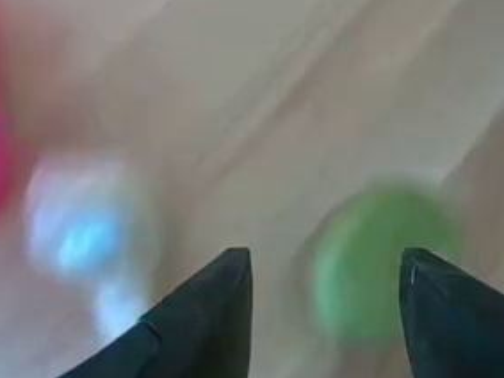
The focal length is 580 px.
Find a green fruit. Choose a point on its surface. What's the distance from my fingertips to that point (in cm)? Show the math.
Where the fingertips would meet: at (333, 278), depth ≈ 11.0 cm
Green fruit: at (374, 264), depth ≈ 17.8 cm
Ahead = object depth - fingertip depth = 17.8 - 11.0 = 6.8 cm
Right of the fingertips ≈ 1.9 cm
Down from the fingertips ≈ 0.8 cm
Distance = √(ahead² + right² + down²) = √(6.8² + 1.9² + 0.8²) = 7.1 cm
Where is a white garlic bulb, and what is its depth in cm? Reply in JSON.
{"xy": [88, 218], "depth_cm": 20.9}
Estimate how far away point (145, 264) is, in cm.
20.7
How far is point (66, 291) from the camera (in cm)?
20.1
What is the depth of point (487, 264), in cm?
22.2
